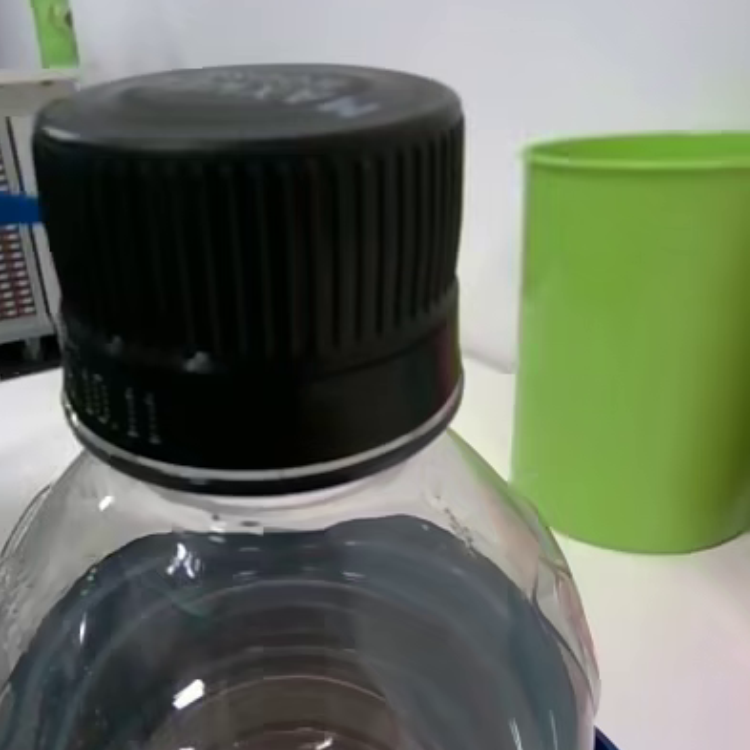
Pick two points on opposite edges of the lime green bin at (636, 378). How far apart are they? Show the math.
Real size ~ 26.2 cm
Edges: (631, 138), (631, 550)
Size in the image = 550 - 138 = 412 px
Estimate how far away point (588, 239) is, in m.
0.388
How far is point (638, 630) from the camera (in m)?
0.386
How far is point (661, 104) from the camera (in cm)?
51.6
